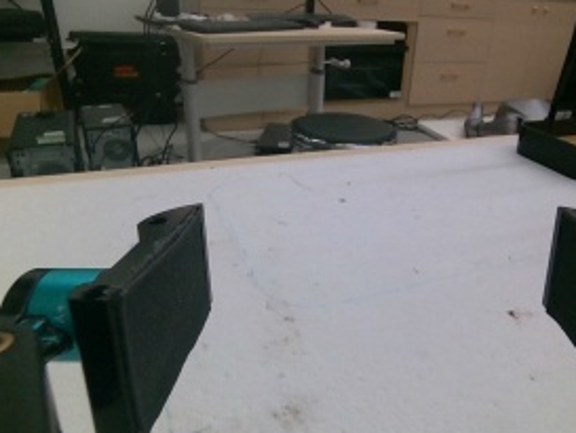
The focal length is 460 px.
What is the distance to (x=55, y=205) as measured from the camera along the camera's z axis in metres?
0.347

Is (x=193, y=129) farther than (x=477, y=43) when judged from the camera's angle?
No

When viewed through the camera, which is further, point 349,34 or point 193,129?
point 193,129

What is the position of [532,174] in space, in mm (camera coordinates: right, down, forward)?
(228, -39, 405)

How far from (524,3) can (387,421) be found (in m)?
3.066

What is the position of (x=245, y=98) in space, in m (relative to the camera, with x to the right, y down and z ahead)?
(-0.203, -0.590, 2.298)

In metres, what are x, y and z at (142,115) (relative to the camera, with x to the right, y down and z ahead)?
(-0.732, -0.517, 2.393)

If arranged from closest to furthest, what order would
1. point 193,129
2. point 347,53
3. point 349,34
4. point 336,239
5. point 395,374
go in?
point 395,374 < point 336,239 < point 349,34 < point 193,129 < point 347,53

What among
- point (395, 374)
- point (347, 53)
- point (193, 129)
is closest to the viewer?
point (395, 374)

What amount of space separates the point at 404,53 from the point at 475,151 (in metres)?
2.370

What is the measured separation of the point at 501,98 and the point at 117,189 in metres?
2.935

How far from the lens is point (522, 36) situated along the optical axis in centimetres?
264.9

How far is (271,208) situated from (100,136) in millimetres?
1368

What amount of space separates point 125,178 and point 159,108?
6.975 ft

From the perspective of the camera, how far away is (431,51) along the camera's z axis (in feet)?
8.392

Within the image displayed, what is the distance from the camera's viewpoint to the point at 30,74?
8.243 ft

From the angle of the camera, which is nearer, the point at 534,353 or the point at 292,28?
the point at 534,353

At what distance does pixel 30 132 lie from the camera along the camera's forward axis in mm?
1446

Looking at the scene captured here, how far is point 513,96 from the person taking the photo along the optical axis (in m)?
2.801

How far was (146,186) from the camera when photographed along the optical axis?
0.377 m

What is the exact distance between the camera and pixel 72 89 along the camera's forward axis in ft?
7.689

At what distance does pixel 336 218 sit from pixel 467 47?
2681mm

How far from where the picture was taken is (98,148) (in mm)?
1568
